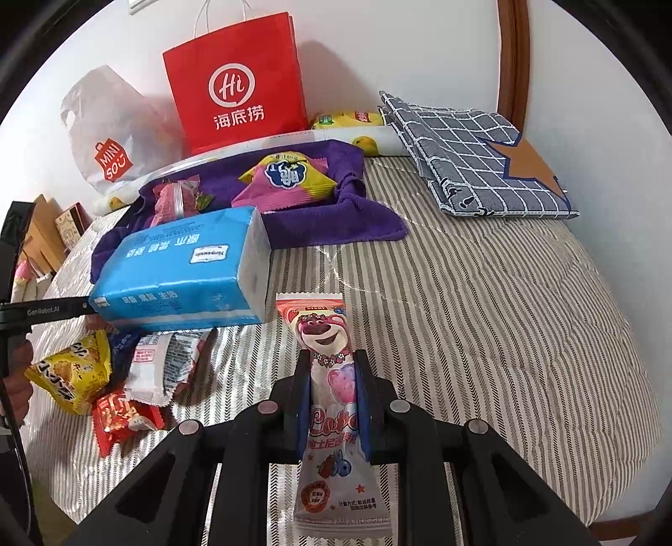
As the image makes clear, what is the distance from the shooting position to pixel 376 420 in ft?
0.234

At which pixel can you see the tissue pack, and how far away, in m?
[184,269], 0.152 m

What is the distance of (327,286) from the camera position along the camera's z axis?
8.24 inches

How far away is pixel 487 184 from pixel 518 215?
0.054 m

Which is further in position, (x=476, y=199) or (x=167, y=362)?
(x=476, y=199)

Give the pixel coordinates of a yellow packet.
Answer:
(71, 373)

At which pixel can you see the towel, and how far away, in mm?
(336,219), 223 mm

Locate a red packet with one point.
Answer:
(122, 415)

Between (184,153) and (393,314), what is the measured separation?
511mm

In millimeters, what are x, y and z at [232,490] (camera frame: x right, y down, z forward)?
(-23, 45, 43)

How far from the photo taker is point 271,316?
19.3 cm

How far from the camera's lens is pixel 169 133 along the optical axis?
0.368 metres

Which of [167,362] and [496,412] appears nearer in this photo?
[496,412]

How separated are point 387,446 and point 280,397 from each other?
0.133ft

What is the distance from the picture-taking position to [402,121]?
0.303 meters

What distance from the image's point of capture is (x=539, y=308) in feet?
0.570

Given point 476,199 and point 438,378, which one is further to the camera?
point 476,199

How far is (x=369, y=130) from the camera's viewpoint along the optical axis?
1.167ft

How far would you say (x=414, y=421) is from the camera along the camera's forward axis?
2.69 inches

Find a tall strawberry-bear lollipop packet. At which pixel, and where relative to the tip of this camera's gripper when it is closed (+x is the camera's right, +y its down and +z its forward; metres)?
[331,403], offset (-0.001, 0.007, -0.034)

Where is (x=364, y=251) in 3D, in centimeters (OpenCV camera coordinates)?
(3.0, -3.7, 23.3)

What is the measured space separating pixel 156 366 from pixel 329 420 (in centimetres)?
13.3
